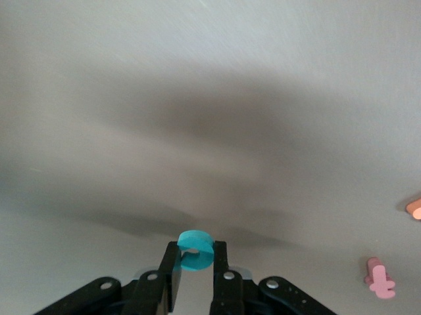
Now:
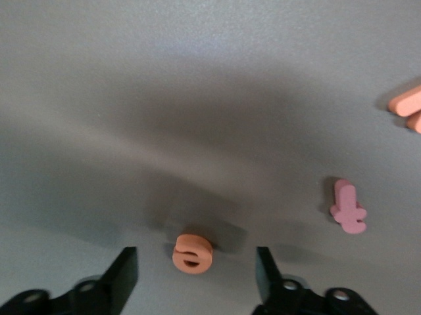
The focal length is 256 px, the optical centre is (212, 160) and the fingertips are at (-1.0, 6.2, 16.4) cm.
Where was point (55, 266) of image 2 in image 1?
out of view
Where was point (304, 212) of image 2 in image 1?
[344, 281]
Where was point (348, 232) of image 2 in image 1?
[381, 297]
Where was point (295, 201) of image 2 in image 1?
[337, 274]
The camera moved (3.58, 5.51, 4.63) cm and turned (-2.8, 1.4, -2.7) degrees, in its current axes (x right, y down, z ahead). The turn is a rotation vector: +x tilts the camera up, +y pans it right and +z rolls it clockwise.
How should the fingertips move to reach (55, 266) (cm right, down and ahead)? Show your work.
Same point in image 1: out of view, so can't triangulate
Depth by eye ≈ 17.2 cm
Right of the camera ≈ -10.7 cm
Down from the camera ≈ 7.3 cm
From the fingertips = (right, down, depth) - fingertips = (-10.7, 7.3, 17.2) - (-1.0, 6.2, 16.4) = (-9.7, 1.1, 0.8) cm
Would the fingertips close on that exact spot? no
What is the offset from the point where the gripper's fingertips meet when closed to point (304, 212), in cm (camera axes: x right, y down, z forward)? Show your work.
Same point in image 1: (344, 281)
Lens distortion: small
Without the rotation = (344, 281) rotated by (2.8, -1.4, 2.7) degrees = (328, 270)
Disparity in y = 270 - 212 = 58 px
Pixels from centre = 270 - 160 = 110 px
Depth = (focal length × move down - pixels from centre × move ahead) / disparity = (256 × 5.51 - 110 × 4.63) / 58 = (1410.56 - 509.3) / 58 = 901.26 / 58 = 15.5 cm
Right of the camera = (x - centre x) × depth / focal length = (304 - 212) × 15.5 / 256 = 5.6 cm
Down from the camera = (y - centre y) × depth / focal length = (212 - 160) × 15.5 / 256 = 3.1 cm
From the fingertips = (right, down, depth) - fingertips = (5.6, 3.1, 15.5) - (-1.0, 6.2, 16.4) = (6.6, -3.1, -0.9) cm
Would the fingertips close on that exact spot? no
